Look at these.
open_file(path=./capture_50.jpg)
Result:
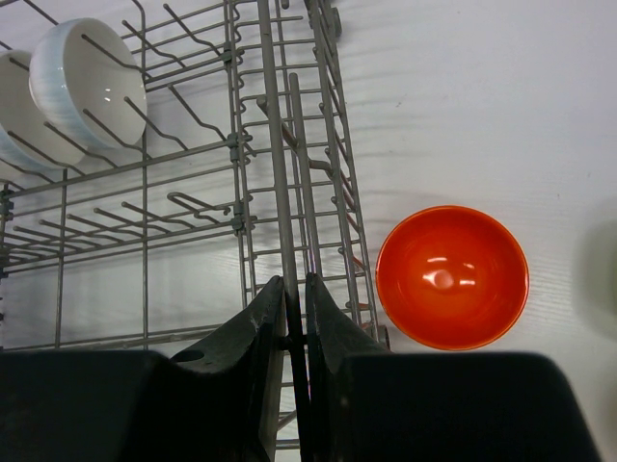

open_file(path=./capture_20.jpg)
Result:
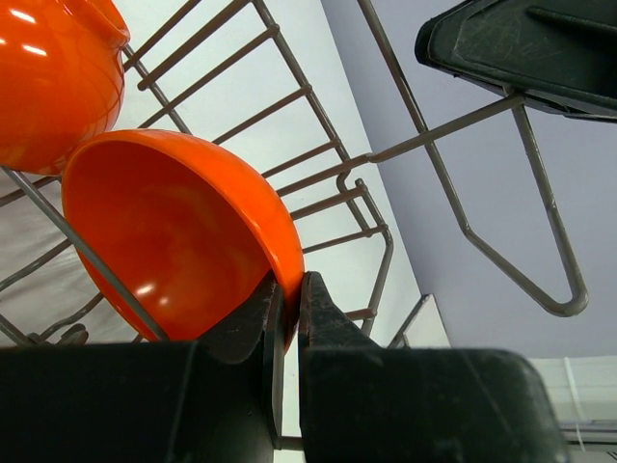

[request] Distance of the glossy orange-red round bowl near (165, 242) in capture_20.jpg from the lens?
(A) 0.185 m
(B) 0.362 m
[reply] (A) 0.185 m
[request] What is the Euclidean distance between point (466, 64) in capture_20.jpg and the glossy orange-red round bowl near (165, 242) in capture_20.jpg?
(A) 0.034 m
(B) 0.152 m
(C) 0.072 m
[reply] (B) 0.152 m
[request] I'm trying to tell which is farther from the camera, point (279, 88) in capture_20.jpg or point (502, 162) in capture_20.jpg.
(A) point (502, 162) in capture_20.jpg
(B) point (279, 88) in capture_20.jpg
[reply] (A) point (502, 162) in capture_20.jpg
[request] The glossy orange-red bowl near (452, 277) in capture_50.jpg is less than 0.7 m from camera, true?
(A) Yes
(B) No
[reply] (A) Yes
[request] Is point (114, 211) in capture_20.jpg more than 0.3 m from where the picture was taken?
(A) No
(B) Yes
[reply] (A) No
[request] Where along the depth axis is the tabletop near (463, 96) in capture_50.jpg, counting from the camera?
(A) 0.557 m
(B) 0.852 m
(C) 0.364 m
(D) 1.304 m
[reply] (C) 0.364 m
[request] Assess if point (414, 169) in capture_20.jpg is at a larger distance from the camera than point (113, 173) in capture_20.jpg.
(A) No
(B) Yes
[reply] (B) Yes
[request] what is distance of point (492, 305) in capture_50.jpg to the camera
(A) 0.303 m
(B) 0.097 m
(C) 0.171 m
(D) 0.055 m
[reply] (A) 0.303 m
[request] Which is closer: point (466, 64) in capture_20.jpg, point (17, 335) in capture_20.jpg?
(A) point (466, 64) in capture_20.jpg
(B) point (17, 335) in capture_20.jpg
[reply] (A) point (466, 64) in capture_20.jpg
